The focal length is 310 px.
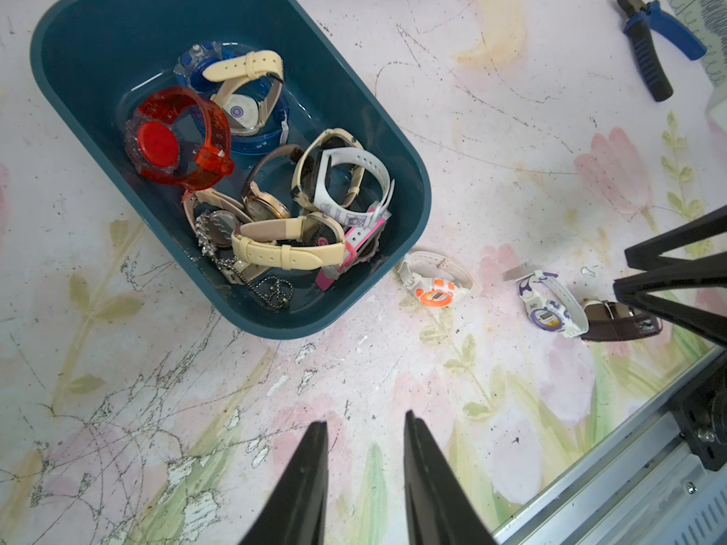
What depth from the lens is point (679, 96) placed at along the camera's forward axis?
0.402 meters

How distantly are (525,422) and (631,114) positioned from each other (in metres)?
0.378

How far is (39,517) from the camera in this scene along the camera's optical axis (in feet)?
0.630

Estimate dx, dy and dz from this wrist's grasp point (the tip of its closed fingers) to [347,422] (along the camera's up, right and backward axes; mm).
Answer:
(-61, -14, -145)

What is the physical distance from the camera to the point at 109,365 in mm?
212

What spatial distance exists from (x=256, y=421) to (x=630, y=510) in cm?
34.2

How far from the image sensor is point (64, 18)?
0.180 meters

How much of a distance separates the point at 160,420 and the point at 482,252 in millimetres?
290

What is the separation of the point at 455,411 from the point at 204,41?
1.180 feet

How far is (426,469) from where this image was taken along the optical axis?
0.073 m

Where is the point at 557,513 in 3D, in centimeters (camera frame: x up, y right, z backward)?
(-19.6, 16.8, -26.8)

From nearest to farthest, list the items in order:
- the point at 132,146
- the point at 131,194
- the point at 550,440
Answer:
the point at 131,194, the point at 132,146, the point at 550,440

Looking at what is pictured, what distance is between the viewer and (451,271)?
28.2 cm

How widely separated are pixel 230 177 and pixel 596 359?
1.240ft

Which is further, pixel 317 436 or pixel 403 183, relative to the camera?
pixel 403 183

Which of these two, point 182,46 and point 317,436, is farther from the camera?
point 182,46

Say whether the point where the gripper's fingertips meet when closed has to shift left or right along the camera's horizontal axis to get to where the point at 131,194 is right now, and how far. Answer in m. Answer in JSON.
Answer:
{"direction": "left", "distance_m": 0.130}

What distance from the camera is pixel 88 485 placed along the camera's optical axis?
0.200 meters

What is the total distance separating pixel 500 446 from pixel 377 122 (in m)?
0.271

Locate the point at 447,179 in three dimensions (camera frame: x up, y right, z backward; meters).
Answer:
(0.086, 0.082, -0.298)

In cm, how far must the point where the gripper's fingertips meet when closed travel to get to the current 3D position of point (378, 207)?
15.0

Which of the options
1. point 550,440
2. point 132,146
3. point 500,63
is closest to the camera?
point 132,146

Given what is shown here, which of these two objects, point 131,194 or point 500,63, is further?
point 500,63

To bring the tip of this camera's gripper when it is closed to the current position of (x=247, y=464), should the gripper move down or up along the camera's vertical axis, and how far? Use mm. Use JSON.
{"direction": "down", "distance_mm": 80}

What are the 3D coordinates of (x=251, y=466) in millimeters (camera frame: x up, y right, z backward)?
(-129, -80, -222)

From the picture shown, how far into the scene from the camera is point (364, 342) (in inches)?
10.02

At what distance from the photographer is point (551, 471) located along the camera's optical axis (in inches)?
10.76
